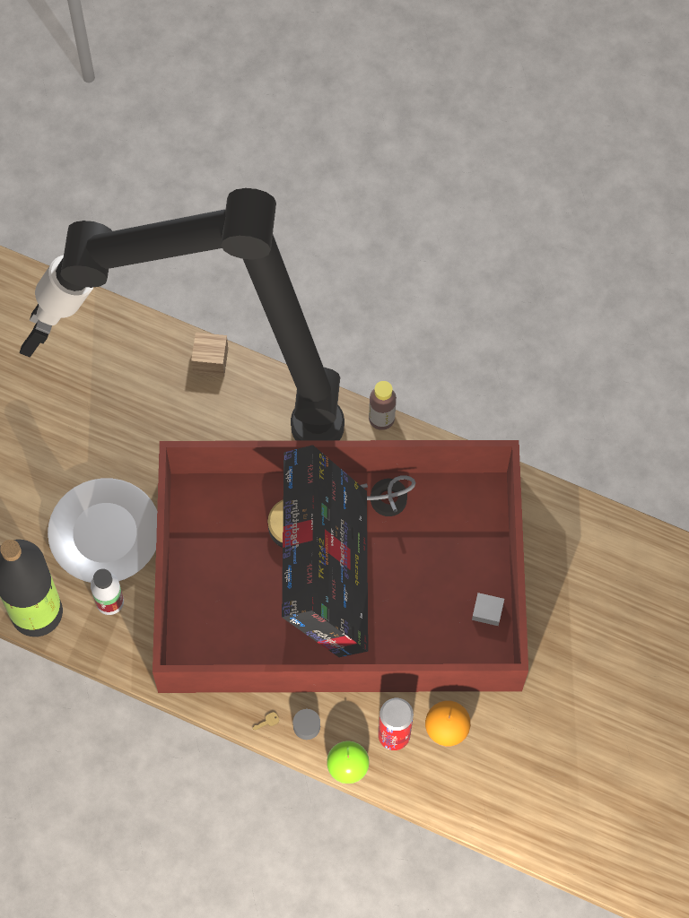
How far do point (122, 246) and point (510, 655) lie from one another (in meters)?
0.96

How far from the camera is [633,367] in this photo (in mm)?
4537

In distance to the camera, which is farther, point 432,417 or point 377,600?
point 432,417

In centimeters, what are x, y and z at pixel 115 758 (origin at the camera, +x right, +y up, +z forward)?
(-46.5, -60.9, 419.5)

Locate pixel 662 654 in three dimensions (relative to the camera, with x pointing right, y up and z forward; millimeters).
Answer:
(529, -326, 3435)

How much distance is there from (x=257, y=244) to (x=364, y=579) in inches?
28.83

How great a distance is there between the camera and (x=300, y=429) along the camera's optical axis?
11.635 feet

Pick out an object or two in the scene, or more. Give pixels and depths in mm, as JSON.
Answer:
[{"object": "key", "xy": [268, 721], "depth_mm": 3383}, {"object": "cube", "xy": [209, 354], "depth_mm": 3577}]

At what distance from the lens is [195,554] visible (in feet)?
11.46

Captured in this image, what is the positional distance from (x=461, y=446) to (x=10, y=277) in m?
0.88

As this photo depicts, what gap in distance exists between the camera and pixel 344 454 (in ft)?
11.40

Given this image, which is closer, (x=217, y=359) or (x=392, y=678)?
(x=392, y=678)

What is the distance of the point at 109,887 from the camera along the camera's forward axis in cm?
409.6

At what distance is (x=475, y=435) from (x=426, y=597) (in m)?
1.06

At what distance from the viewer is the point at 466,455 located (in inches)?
137.11

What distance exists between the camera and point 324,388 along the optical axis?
3.40 meters

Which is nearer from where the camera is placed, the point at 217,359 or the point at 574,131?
the point at 217,359

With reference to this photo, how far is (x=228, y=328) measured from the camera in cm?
456.6
